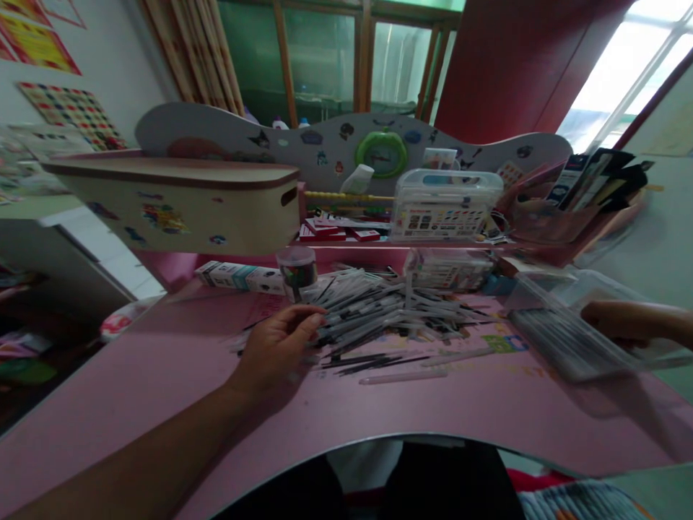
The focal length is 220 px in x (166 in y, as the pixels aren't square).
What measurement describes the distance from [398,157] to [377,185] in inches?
2.87

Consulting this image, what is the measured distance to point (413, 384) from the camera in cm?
29.9

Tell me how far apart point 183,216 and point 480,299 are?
0.531m

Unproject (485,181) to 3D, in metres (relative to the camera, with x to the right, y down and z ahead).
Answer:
(0.214, -0.162, 0.317)

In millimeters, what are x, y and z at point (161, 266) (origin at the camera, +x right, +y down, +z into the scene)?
(-334, 16, 459)

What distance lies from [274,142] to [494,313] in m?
0.580

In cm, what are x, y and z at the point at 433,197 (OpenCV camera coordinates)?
(13.6, -13.0, 33.3)

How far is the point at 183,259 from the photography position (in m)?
0.506

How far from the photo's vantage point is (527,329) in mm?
363

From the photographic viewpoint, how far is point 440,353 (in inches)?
13.44

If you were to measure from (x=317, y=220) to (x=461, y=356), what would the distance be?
379 mm

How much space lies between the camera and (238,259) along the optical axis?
554 mm

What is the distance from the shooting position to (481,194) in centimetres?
32.7

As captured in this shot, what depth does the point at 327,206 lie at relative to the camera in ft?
1.429

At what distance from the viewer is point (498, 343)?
0.354 m

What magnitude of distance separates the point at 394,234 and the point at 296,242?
0.555 ft

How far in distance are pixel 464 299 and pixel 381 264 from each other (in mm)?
223

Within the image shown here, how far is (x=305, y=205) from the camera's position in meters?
0.429
